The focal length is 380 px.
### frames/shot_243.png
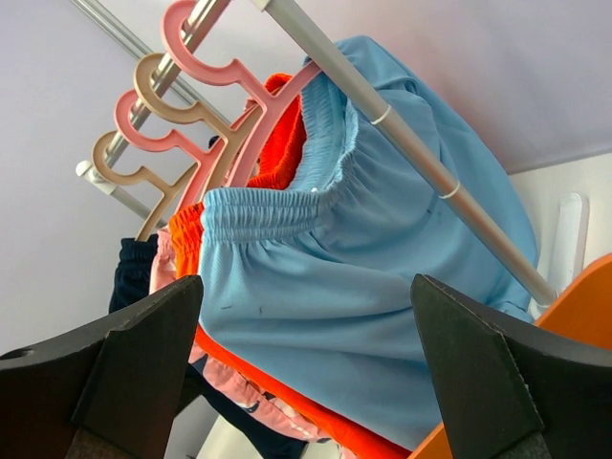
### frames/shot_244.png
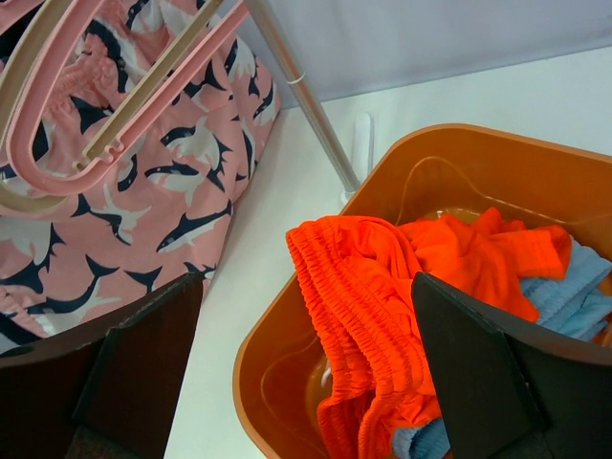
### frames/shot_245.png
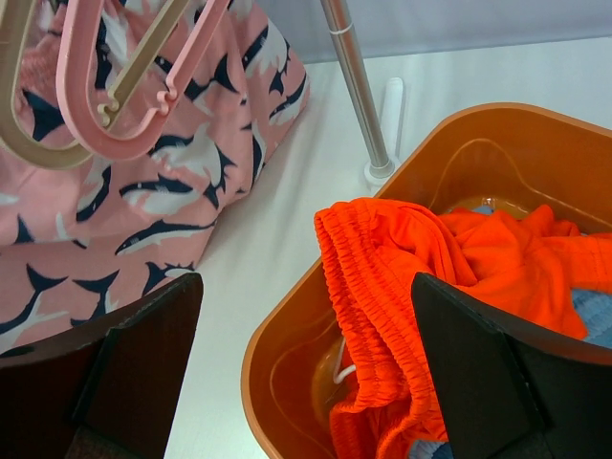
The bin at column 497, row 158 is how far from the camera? Roughly 40.8 cm.
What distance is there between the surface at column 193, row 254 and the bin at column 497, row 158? About 42.2 cm.
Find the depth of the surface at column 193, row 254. About 55.6 cm from the camera.
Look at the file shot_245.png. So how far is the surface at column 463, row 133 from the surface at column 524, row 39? Close to 37.2 cm.
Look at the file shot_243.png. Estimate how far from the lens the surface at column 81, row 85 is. Somewhere near 80.3 cm.
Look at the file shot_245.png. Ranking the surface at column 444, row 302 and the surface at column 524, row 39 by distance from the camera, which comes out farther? Probably the surface at column 524, row 39.
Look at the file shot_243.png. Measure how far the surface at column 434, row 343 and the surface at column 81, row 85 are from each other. Roughly 93.6 cm in a straight line.
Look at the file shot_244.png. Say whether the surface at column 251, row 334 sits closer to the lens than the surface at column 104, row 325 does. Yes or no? no
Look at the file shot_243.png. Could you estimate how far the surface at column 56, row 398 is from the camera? Roughly 6.5 cm.
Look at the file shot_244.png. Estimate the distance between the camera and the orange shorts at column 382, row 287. I'd say 34.7 cm.
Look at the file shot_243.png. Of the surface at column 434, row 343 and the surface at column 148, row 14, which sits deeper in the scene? Probably the surface at column 148, row 14.
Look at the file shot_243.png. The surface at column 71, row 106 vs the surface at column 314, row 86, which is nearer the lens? The surface at column 314, row 86 sits closer.
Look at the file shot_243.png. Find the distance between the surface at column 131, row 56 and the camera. Looks like 86.6 cm.
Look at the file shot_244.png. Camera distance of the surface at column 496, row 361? Approximately 8.4 cm.
